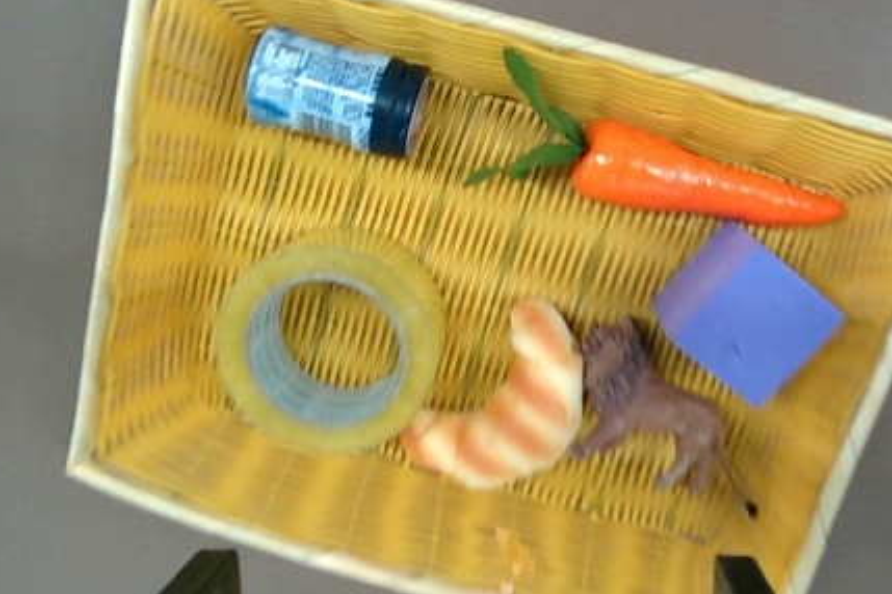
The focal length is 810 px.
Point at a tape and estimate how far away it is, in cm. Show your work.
Position in the image: (312, 414)
Opposite edges: (217, 340), (441, 340)
Apparent span = 441 - 217 = 224 px
Actual span ≈ 11.2 cm
Depth = focal length · actual span / apparent span = 810 · 11.2 / 224 = 40.5 cm
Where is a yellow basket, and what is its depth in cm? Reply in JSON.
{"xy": [581, 549], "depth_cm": 45.1}
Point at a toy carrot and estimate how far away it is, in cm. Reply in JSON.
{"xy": [626, 165], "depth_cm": 39.1}
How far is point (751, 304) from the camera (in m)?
0.38
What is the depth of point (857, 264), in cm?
41.3
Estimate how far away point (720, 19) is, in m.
0.41
